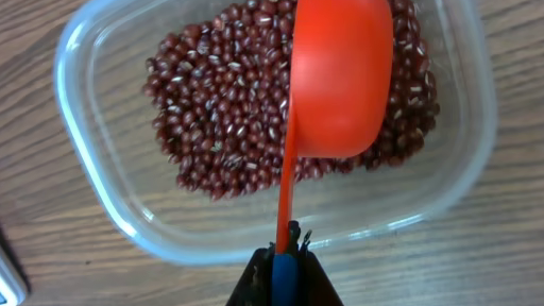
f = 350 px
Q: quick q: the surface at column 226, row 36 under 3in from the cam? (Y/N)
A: N
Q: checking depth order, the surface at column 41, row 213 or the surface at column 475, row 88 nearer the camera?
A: the surface at column 475, row 88
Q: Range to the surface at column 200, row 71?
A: 6.6in
